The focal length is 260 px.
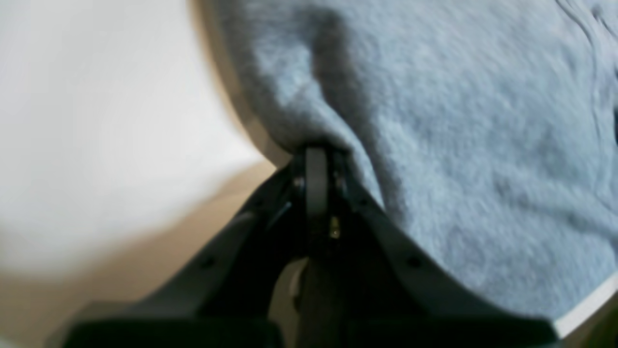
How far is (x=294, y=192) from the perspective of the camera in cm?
9.4

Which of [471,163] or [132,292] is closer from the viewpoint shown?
[132,292]

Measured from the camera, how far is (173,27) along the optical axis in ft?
0.355

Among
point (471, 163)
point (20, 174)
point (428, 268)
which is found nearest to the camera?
point (428, 268)

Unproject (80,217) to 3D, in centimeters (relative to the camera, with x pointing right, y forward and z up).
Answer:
(-8.5, 9.4, -1.5)

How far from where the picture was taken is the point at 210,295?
0.178 ft

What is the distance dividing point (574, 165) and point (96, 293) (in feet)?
0.837

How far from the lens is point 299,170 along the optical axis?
100 mm

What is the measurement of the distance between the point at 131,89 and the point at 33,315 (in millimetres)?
86

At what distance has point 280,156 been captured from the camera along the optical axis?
4.49 inches

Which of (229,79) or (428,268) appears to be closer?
(428,268)

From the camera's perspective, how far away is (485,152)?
0.145 meters

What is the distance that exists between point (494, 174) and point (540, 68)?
8.1cm

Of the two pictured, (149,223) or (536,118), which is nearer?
(149,223)

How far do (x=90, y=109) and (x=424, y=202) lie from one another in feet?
0.478

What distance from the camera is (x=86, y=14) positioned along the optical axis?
9.8 cm

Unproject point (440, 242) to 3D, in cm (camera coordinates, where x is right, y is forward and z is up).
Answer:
(6.3, 13.1, -3.3)

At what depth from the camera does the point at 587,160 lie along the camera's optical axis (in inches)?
6.51

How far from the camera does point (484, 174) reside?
0.471 ft

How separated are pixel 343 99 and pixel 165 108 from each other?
0.074 meters

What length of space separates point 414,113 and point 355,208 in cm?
7.0

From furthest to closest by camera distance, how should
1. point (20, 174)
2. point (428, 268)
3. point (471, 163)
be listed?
point (471, 163) > point (20, 174) > point (428, 268)

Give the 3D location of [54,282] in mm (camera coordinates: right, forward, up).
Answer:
(-91, 90, -37)
